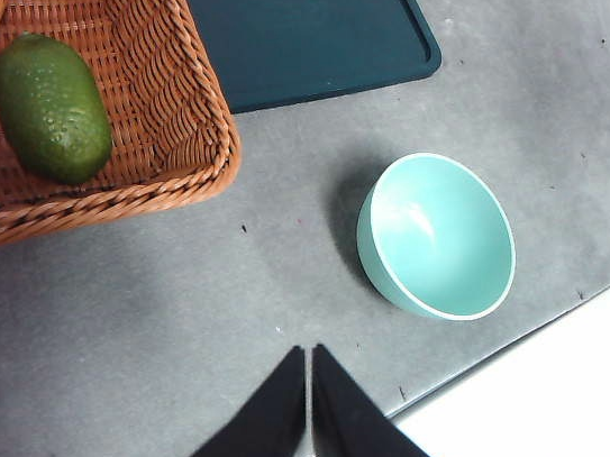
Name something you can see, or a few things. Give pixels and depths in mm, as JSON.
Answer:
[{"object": "avocado", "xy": [49, 107], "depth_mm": 258}, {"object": "wicker basket", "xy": [183, 102], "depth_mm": 312}]

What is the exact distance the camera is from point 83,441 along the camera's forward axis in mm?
267

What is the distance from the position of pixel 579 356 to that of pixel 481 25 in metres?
0.34

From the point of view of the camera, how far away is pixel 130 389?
285mm

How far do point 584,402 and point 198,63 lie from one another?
401 millimetres

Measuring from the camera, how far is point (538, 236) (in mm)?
469

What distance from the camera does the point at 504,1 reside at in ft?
1.87

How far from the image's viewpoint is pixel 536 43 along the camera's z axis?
569 mm

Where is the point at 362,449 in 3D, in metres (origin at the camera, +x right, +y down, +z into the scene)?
(0.009, 0.033, 0.077)

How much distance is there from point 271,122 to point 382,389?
210 mm

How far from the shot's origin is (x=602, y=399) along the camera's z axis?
43.3 centimetres

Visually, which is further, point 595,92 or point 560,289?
point 595,92

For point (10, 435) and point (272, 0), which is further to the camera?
point (272, 0)

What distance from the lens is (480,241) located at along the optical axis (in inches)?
15.33

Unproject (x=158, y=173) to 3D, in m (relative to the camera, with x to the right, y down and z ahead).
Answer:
(-0.092, -0.035, 0.325)

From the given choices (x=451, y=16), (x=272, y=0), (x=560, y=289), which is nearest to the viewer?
(x=272, y=0)

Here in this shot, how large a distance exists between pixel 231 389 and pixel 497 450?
0.21m

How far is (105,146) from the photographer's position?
0.917ft
